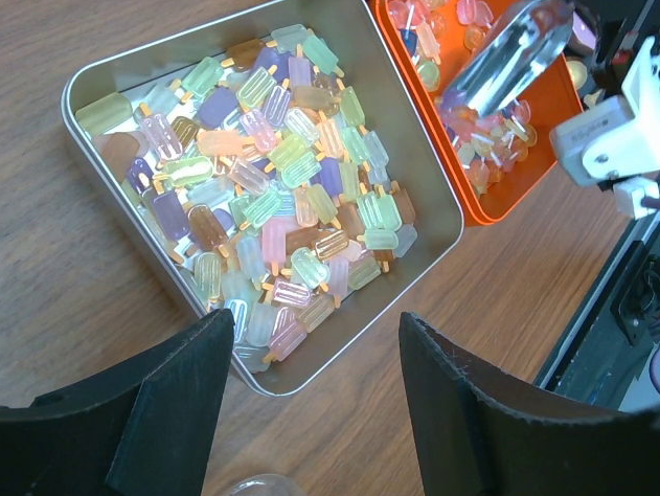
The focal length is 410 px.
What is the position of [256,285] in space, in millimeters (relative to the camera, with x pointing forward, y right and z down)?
(258, -46, 23)

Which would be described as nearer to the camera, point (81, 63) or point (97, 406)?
point (97, 406)

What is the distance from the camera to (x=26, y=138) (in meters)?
0.21

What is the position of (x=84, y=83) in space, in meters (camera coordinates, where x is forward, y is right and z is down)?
(0.187, -0.112, -0.075)

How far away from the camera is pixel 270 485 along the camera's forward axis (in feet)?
0.88

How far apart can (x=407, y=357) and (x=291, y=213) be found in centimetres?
16.2

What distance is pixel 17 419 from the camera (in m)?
0.05

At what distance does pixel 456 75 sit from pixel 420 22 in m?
0.06

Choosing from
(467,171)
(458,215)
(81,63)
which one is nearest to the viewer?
(81,63)

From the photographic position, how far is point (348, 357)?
0.992 feet

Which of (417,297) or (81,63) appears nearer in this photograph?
(81,63)

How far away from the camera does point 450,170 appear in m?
0.29

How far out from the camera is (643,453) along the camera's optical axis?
1.46 inches

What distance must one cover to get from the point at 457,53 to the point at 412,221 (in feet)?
0.55

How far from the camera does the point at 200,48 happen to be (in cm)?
23.5

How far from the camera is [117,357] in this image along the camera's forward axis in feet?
0.74

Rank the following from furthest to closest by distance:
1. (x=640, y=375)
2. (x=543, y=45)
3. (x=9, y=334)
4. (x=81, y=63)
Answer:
(x=640, y=375)
(x=543, y=45)
(x=81, y=63)
(x=9, y=334)

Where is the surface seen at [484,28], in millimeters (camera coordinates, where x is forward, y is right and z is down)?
(383, 147, -208)

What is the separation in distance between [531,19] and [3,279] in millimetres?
378

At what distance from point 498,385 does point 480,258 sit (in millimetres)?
319

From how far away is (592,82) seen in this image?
49.6 cm

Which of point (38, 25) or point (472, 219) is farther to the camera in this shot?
point (472, 219)

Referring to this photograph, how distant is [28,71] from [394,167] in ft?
0.76
